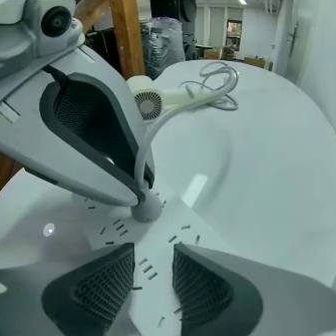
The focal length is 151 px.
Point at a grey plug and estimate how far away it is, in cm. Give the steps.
Location: (146, 208)
Opposite edges: (138, 221), (157, 196)
Size in pixels = sqrt((157 - 138)^2 + (221 - 196)^2) = 31 px
Physical size: about 2.7 cm
Depth = focal length * physical size / size in pixels = 151 * 2.7 / 31 = 13.2 cm
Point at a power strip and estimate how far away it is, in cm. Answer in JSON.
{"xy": [148, 309], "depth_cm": 8.4}
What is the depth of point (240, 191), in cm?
16.7
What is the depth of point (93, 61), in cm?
10.7
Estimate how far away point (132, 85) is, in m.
0.261
